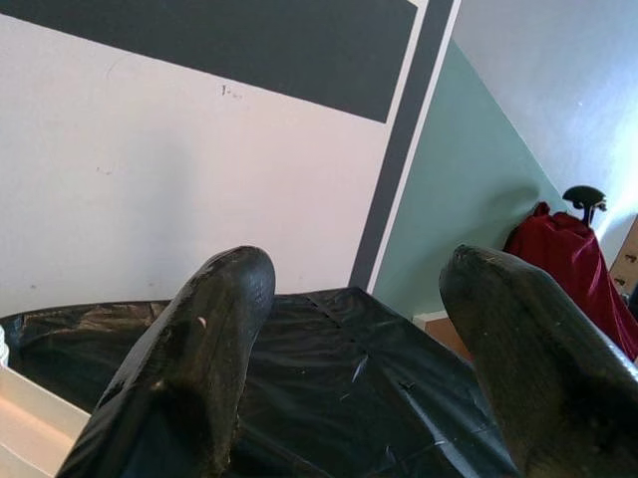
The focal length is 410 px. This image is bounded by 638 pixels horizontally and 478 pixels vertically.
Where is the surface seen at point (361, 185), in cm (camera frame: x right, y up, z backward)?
(7.9, 11.3, -86.8)

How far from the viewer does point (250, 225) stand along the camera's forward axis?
724 millimetres

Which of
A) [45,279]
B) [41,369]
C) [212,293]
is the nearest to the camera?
[212,293]

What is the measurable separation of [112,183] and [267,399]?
0.360 metres

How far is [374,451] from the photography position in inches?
16.79

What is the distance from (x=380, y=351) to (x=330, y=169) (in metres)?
0.367

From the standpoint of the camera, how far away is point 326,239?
2.797 ft

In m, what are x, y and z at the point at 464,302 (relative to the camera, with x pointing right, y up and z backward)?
(0.031, -0.014, -0.090)

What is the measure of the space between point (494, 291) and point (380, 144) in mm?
822

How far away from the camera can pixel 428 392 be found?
0.542 meters

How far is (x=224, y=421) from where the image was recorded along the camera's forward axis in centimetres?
6.9

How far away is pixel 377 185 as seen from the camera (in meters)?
0.900

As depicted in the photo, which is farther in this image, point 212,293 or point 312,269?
point 312,269

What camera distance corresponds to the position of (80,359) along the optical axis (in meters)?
0.432

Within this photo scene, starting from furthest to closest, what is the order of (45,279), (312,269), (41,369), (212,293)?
(312,269) → (45,279) → (41,369) → (212,293)

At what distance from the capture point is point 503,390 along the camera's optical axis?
0.242ft

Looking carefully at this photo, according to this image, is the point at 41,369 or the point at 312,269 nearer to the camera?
the point at 41,369

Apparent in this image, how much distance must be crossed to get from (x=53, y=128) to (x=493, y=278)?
568 millimetres

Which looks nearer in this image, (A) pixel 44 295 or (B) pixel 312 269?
(A) pixel 44 295

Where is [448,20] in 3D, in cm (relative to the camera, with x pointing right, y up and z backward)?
(26.7, 47.2, -86.7)

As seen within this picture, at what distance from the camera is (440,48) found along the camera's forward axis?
88.0 centimetres

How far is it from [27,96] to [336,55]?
0.474 metres

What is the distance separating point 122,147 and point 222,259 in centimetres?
54.1
